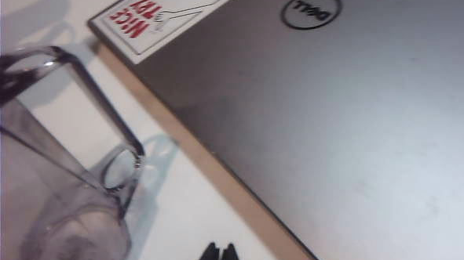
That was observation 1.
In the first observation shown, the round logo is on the right.
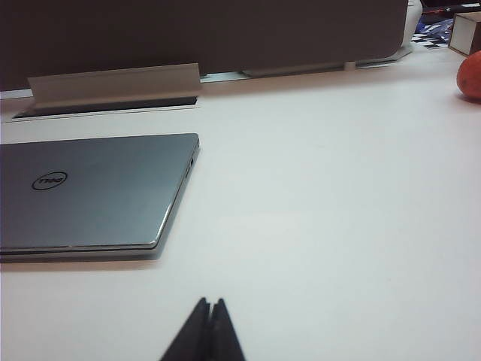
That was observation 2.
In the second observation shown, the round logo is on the left.
